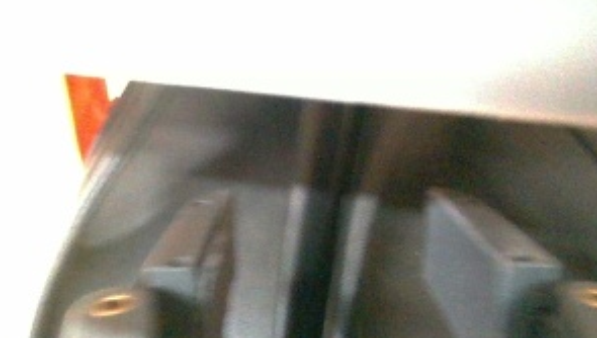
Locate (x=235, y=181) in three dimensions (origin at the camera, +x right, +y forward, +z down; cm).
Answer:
(-2.2, 15.6, 0.4)

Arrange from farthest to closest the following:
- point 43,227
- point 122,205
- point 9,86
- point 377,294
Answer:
point 9,86 > point 43,227 > point 122,205 > point 377,294

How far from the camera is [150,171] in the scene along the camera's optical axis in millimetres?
161

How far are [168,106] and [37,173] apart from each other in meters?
0.108

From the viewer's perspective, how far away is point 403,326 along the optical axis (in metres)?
0.126

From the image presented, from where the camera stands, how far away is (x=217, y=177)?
0.158 m

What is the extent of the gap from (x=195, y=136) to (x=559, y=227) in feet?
0.407

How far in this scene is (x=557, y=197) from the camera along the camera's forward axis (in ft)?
0.443

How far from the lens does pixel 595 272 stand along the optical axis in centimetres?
12.3

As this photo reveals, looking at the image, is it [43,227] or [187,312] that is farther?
[43,227]

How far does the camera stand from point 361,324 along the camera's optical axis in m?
0.129

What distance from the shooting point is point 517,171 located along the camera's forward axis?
0.462 ft

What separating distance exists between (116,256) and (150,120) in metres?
0.051

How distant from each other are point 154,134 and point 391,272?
0.322 ft

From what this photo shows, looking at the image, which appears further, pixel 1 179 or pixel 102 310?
pixel 1 179

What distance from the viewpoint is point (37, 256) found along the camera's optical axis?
7.94 inches

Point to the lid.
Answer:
(373, 17)

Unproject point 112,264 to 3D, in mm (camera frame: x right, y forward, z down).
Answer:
(-63, 147, 32)
